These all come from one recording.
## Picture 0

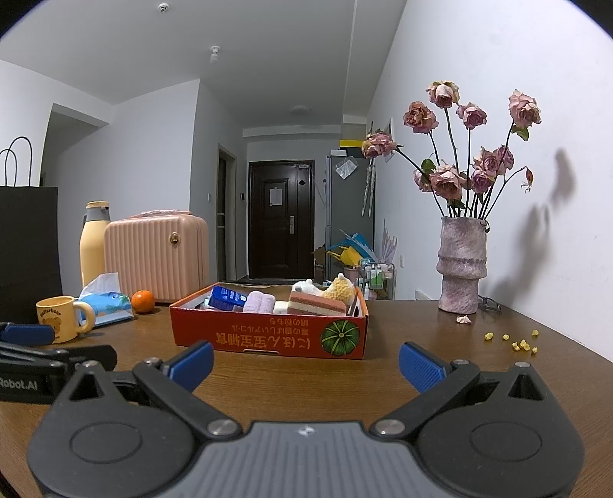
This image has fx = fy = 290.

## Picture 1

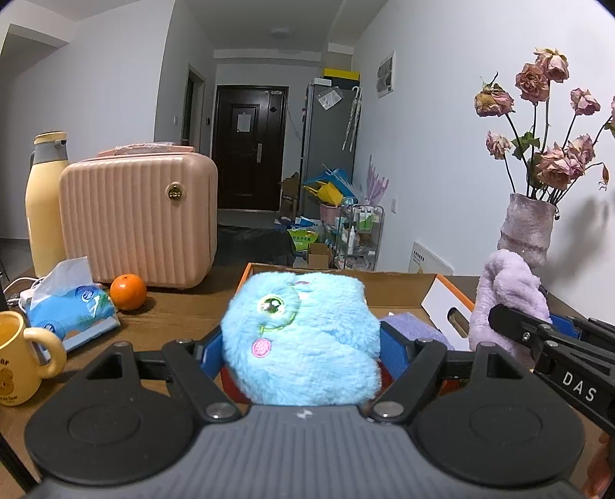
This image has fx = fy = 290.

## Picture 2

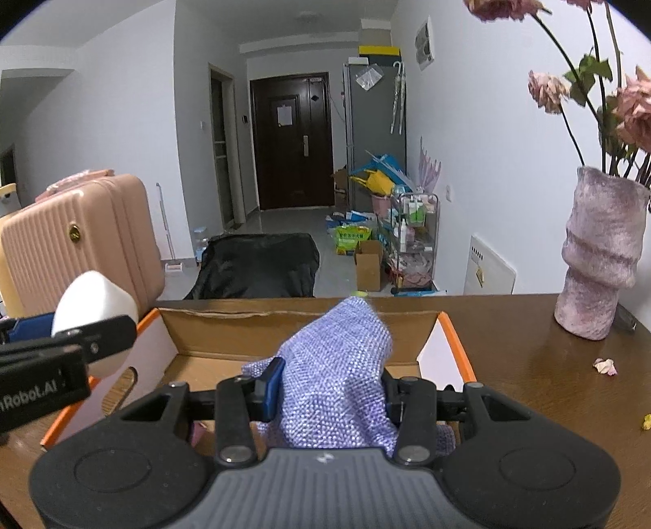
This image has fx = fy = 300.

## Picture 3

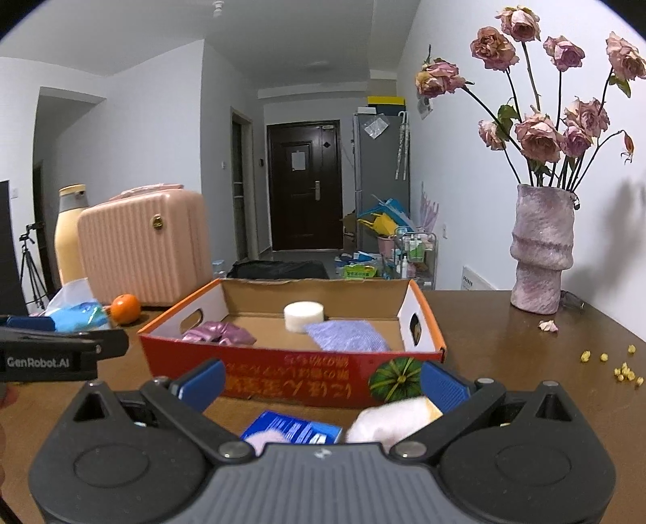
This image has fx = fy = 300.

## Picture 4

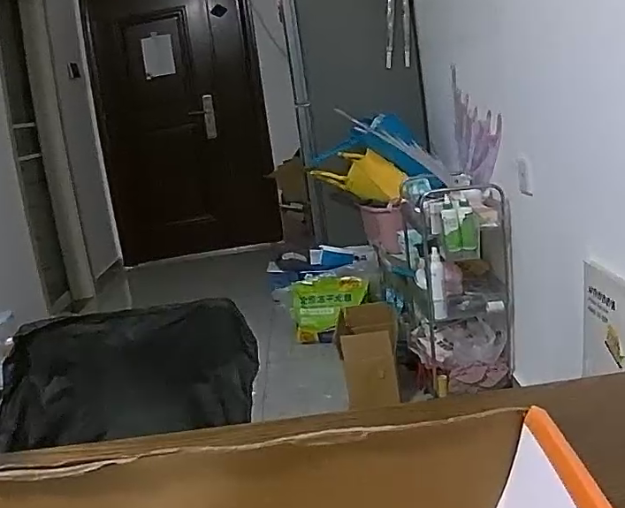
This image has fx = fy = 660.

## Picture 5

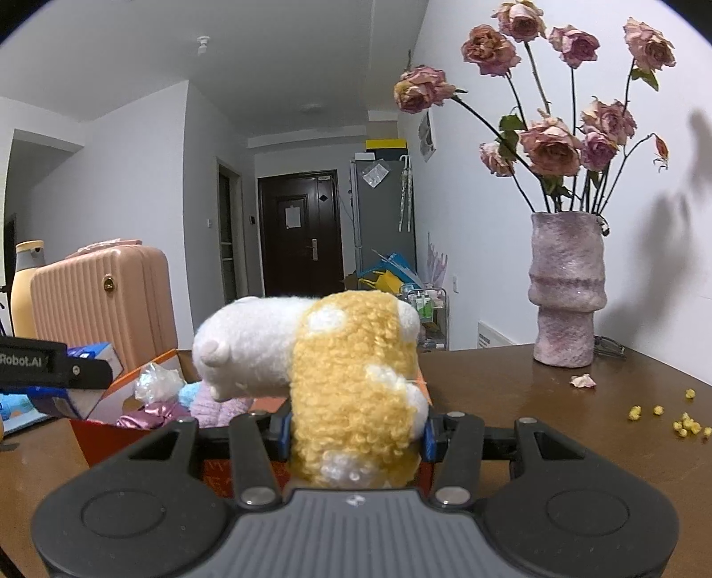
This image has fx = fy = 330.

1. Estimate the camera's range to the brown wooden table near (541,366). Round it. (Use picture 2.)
30cm
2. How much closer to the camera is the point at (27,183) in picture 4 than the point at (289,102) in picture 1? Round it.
78cm
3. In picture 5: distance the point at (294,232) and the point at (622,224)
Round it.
455cm
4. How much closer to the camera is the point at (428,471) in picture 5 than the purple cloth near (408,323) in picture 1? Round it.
18cm
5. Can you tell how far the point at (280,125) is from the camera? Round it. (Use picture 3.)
431cm
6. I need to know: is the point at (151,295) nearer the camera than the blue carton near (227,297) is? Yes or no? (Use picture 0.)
No
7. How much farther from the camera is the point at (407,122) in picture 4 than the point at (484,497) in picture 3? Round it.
282cm
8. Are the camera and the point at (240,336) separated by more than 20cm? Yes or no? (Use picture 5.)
No
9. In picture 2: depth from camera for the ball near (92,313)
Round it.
12cm
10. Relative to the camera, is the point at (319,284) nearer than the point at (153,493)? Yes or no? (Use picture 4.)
No
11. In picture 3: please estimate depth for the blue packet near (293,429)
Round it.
23cm
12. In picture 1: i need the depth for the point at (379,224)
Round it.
208cm
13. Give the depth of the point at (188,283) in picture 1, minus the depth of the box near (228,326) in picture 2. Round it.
14cm
